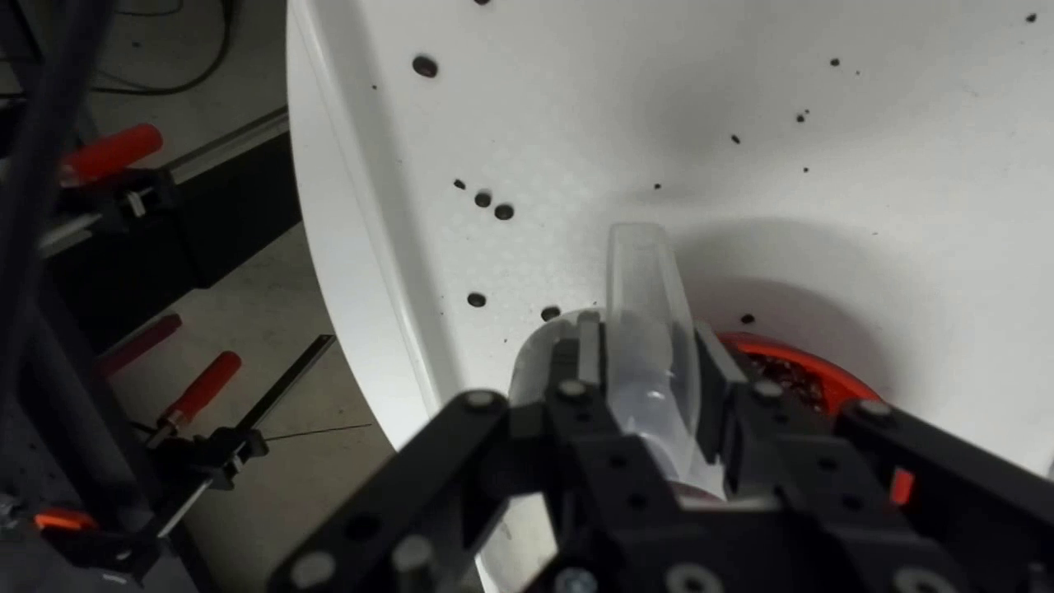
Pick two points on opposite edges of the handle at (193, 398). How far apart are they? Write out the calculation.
True span ≈ 8.2 cm
Edge pixels: (170, 423), (236, 355)
Span in pixels = √((236 - 170)² + (423 - 355)²) = 95 px
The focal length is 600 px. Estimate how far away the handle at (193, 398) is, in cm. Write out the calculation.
Depth = focal length × true span / span in pixels = 600 × 8.2 / 95 = 51.8 cm
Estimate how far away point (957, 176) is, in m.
0.27
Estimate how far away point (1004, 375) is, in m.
0.31
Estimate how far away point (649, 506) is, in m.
0.09
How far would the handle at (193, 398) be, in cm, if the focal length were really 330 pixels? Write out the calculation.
Depth = focal length × true span / span in pixels = 330 × 8.2 / 95 = 28.5 cm
